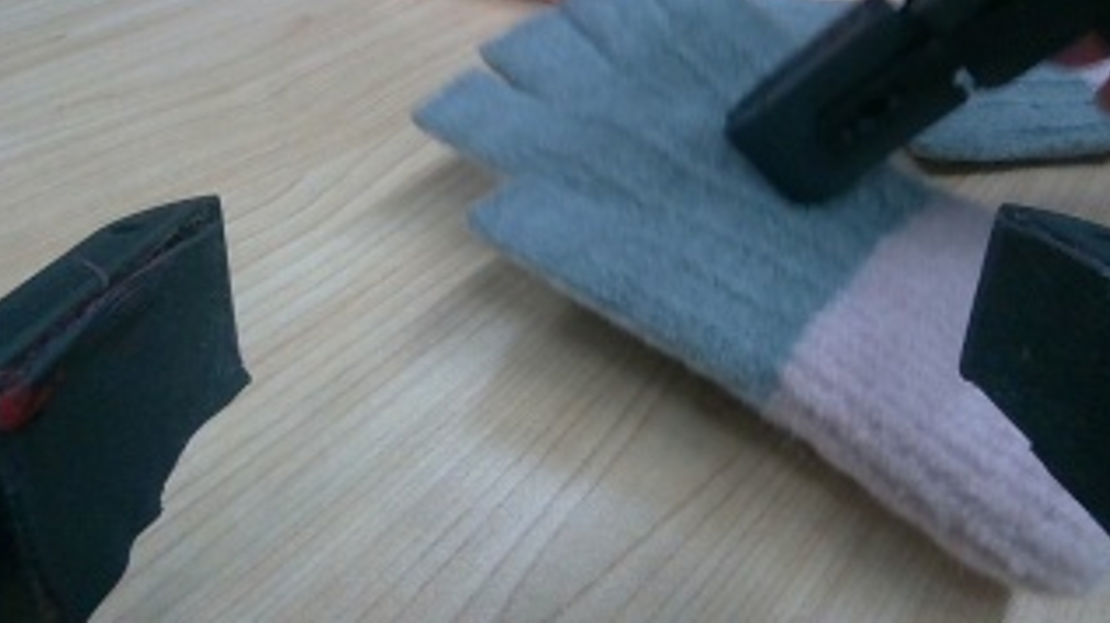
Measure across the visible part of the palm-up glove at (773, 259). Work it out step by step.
Actual span: about 16.0 cm
Opposite edges: (522, 24), (1105, 570)
Span in pixels = sqrt((1105 - 522)^2 + (570 - 24)^2) = 799 px
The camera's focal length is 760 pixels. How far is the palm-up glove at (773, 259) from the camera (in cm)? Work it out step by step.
Depth = focal length * actual span / span in pixels = 760 * 16.0 / 799 = 15.2 cm
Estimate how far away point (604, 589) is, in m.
0.127
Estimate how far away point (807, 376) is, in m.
0.136
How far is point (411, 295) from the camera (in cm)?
18.2
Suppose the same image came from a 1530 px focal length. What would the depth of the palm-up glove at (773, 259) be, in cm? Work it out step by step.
Depth = focal length * actual span / span in pixels = 1530 * 16.0 / 799 = 30.6 cm
